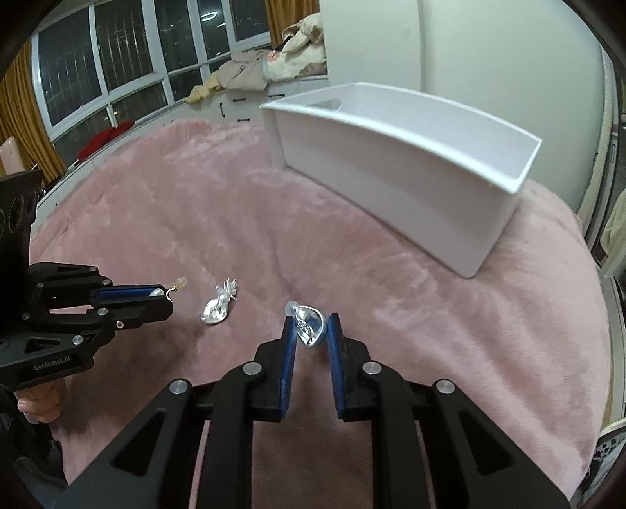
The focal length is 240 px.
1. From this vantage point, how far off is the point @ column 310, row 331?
About 12.2 cm
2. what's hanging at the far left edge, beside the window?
a mustard-yellow curtain
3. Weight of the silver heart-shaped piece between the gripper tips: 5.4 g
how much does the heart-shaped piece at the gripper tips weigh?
The heart-shaped piece weighs 5.4 g.
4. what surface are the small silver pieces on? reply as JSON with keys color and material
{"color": "pink", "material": "plush fabric"}
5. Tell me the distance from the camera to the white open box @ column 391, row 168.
About 16.9 cm
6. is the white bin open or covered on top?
It's open on top, with no lid on it.
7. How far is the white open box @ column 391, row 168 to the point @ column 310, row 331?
About 13.3 cm
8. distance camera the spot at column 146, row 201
About 33.7 cm
